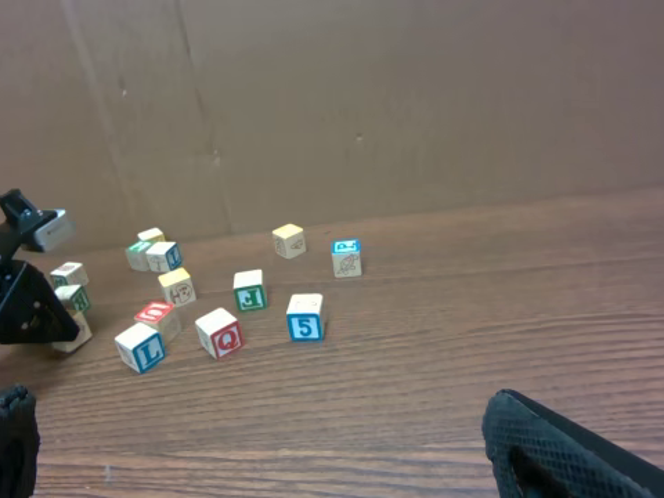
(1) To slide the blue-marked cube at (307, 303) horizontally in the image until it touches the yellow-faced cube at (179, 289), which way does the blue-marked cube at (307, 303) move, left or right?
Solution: left
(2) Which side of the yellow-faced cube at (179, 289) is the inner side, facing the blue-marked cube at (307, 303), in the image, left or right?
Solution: right
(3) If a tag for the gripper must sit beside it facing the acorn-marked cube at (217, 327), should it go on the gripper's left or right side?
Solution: left
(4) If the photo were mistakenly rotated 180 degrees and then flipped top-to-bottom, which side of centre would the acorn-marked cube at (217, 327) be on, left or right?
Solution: right
